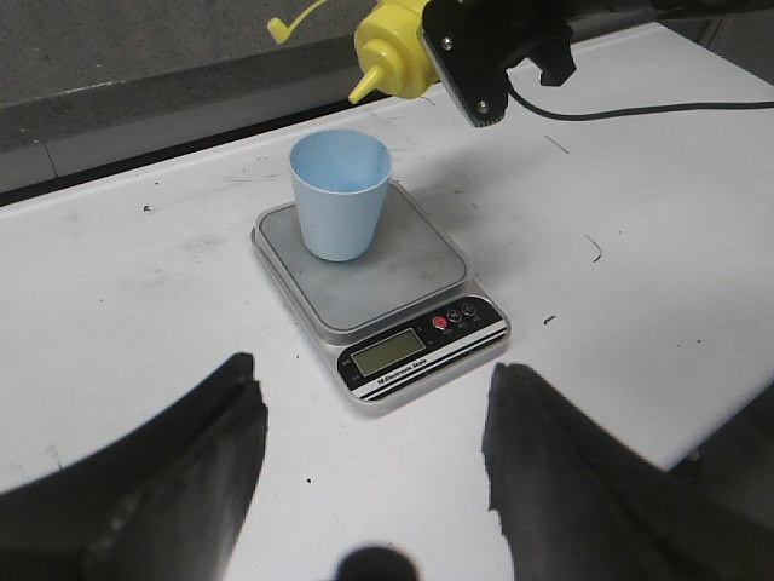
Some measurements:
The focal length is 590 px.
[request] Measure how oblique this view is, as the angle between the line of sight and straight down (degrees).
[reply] 41
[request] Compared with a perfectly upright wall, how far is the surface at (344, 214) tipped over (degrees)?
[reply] 11
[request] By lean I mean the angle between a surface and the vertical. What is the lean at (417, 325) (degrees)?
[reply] 84
